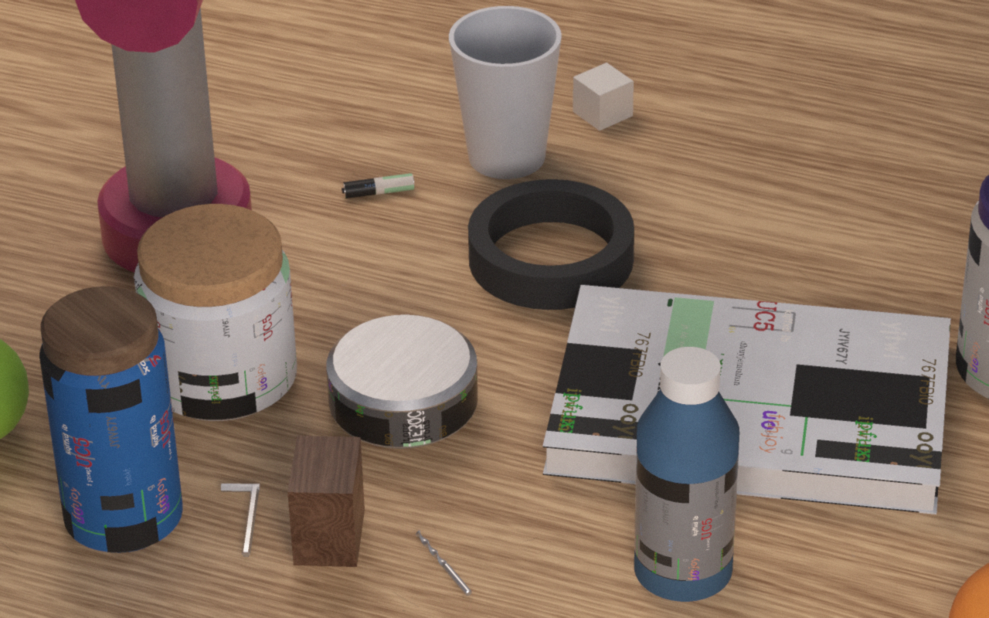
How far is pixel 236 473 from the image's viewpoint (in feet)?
5.095

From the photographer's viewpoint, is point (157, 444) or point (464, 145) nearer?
point (157, 444)

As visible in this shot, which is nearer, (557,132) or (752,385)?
(752,385)

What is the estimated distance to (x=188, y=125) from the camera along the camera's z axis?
5.411ft

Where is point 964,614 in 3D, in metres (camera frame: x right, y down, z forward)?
(0.232, 0.151, 1.381)

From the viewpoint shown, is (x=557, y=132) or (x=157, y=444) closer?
(x=157, y=444)

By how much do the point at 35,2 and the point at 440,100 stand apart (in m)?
0.312

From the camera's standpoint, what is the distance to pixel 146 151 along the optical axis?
1.656 m

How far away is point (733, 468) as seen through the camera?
4.684ft

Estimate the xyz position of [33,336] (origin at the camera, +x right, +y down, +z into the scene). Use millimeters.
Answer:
(-272, 16, 1652)

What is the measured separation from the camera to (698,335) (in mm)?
1609

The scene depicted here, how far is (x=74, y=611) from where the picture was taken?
146.8cm

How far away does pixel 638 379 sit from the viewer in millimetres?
1579

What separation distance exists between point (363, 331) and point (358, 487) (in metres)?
0.131

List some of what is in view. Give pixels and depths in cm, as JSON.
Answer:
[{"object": "block", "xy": [326, 500], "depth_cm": 146.4}, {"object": "cup", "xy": [505, 86], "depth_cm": 171.8}]

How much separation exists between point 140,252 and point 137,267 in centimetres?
2.1

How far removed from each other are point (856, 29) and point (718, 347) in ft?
1.271

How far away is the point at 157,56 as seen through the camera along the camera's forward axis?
5.293 ft
